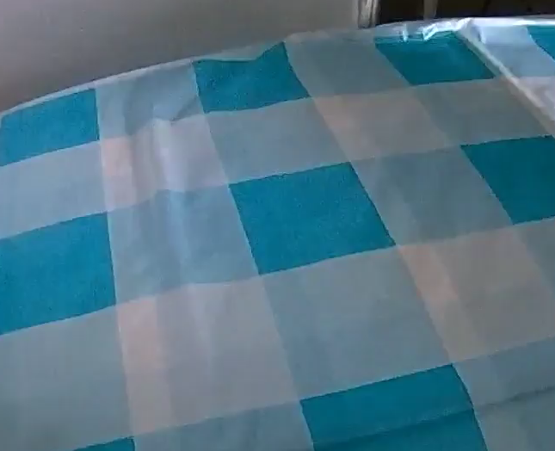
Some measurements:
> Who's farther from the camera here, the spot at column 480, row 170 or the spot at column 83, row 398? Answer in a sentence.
The spot at column 480, row 170 is further.
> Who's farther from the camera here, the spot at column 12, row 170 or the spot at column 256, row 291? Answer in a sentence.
The spot at column 12, row 170 is further.
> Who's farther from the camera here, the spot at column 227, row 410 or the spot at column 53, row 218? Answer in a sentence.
The spot at column 53, row 218 is further.
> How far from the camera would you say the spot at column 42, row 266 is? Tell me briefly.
Estimated at 0.256 m.
